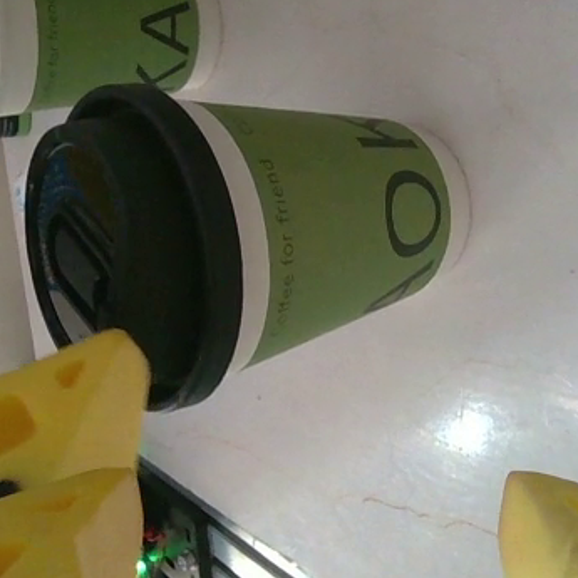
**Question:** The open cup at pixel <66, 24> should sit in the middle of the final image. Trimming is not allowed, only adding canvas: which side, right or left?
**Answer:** left

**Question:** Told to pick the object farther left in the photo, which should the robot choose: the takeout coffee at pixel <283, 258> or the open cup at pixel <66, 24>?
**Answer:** the open cup

